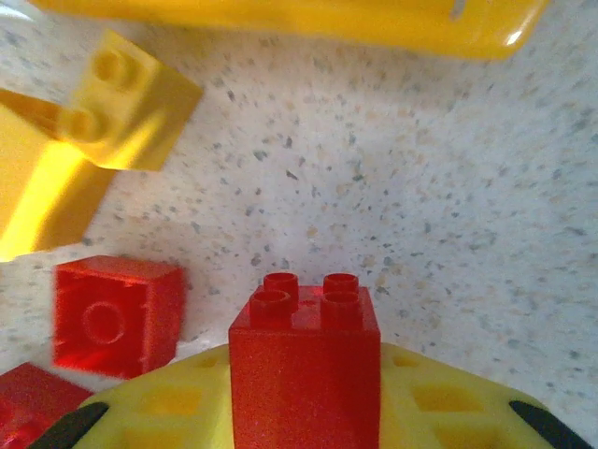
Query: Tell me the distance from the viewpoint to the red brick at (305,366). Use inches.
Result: ~2.9 in.
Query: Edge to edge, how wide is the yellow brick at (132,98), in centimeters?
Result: ~3.1 cm.
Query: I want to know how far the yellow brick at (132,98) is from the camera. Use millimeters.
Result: ~91 mm.
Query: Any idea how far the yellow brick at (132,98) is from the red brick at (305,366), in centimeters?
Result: ~7.6 cm.
